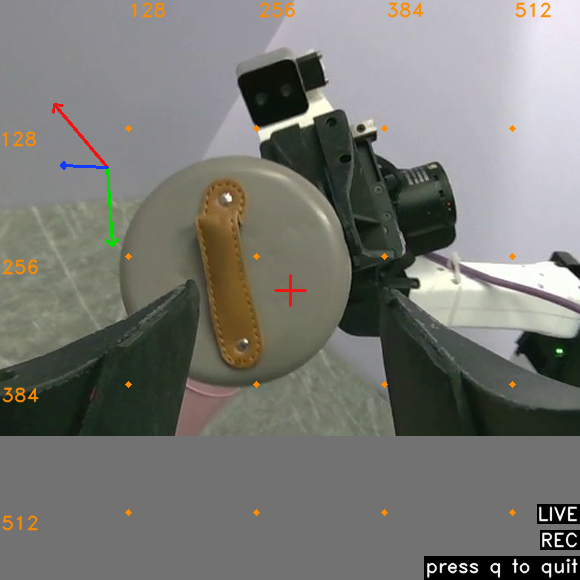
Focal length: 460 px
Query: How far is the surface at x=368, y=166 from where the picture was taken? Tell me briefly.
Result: 305 mm from the camera.
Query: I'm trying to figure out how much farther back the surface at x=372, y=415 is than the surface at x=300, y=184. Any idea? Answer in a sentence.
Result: I'd say 607 mm.
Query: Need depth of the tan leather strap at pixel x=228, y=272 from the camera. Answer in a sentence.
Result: It's roughly 194 mm from the lens.
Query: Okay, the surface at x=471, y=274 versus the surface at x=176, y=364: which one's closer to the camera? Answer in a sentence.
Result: That's the surface at x=176, y=364.
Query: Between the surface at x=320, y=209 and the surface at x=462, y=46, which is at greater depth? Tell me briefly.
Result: The surface at x=462, y=46.
